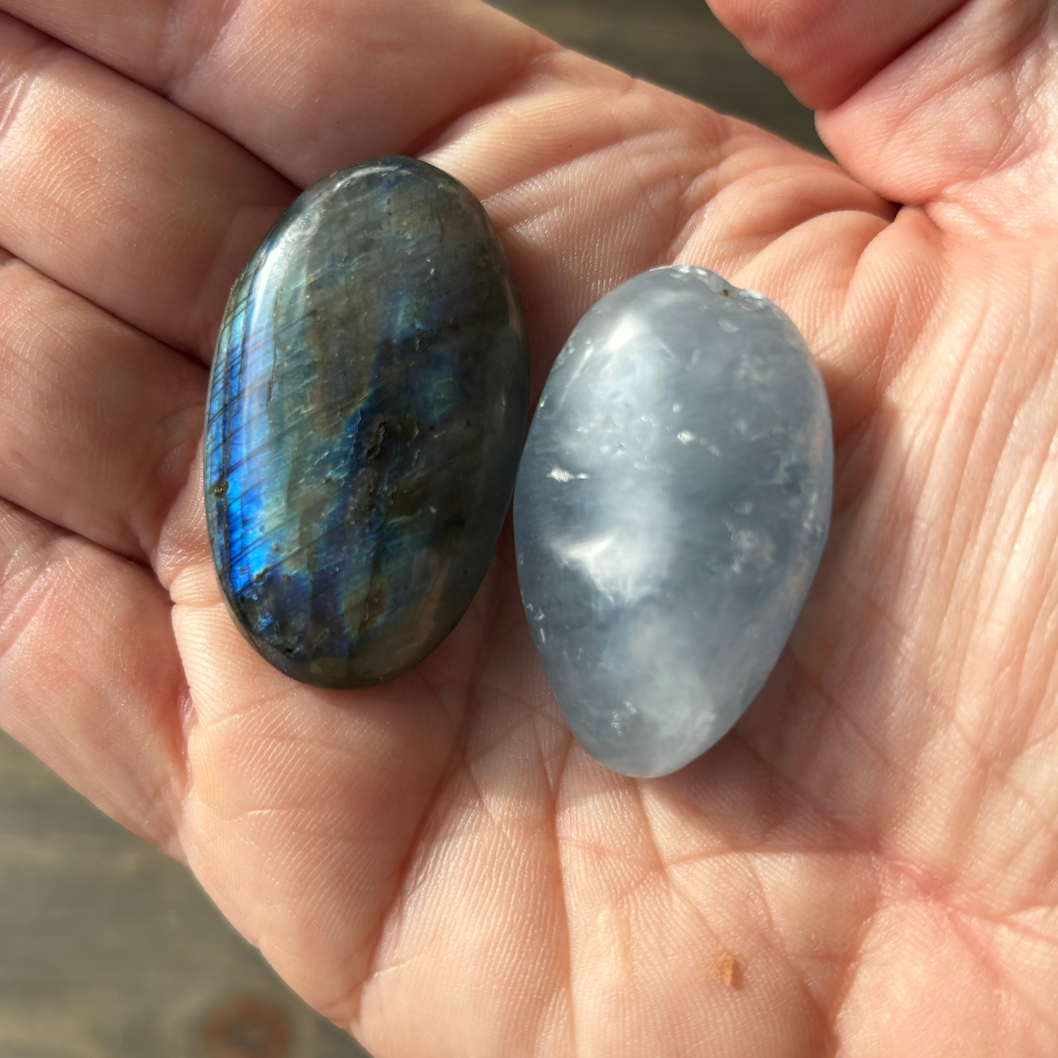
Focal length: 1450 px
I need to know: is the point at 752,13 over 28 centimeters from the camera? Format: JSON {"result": false}
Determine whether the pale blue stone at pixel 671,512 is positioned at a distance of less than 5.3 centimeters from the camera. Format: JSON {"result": false}
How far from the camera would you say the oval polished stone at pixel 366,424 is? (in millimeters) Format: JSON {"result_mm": 130}
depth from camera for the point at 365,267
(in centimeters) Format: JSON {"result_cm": 13.2}
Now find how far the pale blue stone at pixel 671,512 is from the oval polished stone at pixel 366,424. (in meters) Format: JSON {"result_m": 0.028}
